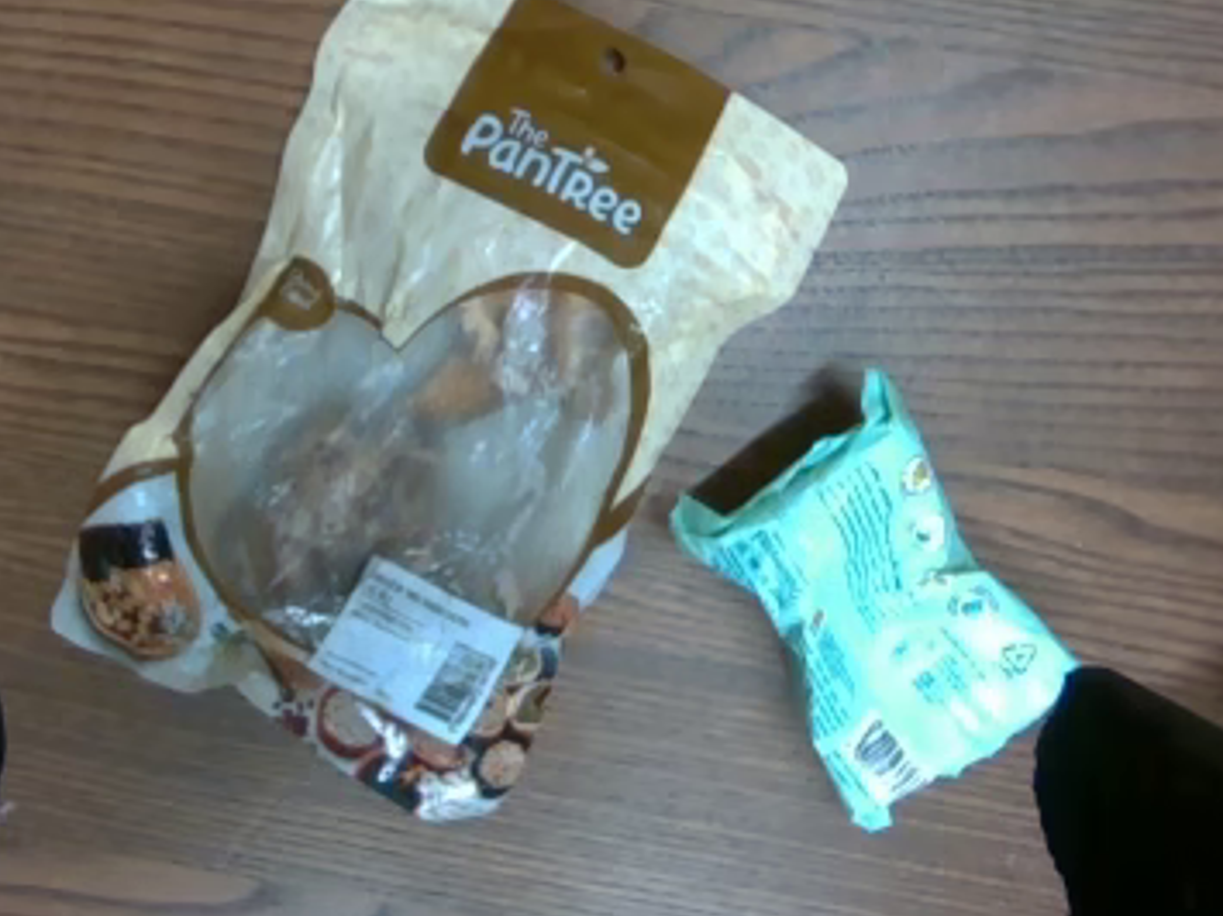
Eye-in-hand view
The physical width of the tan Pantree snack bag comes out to 129 mm.
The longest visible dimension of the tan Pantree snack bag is 216 mm.
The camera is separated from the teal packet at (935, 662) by 311 mm.
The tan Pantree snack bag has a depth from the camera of 305 mm.
